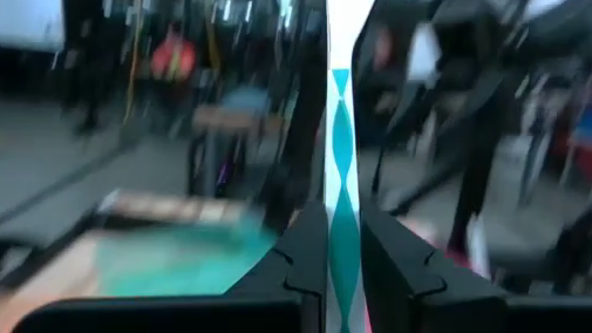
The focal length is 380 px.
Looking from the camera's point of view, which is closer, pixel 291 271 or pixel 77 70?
pixel 291 271

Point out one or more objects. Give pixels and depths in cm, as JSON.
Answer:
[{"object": "blue-and-white-handled utensil", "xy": [341, 138], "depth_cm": 9.5}]

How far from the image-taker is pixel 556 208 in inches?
141.01

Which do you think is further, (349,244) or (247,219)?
(247,219)

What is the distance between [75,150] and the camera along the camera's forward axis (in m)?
3.801

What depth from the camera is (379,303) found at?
0.085 metres

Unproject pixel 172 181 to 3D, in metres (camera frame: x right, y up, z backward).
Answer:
(-1.067, -0.126, -3.334)

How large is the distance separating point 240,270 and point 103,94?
455.5cm

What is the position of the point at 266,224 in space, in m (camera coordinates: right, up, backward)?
(-0.056, -0.111, -0.735)

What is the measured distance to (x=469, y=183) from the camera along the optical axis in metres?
0.692

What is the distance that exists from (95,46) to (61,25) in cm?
50.3

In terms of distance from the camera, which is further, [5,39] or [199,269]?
[5,39]

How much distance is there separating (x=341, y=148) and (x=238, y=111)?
2.117 metres

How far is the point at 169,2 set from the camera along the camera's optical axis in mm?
4311

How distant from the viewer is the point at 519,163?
3.833 m

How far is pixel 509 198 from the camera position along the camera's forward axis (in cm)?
371.0

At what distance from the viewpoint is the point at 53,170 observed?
3261mm

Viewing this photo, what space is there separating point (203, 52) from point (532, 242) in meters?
3.802
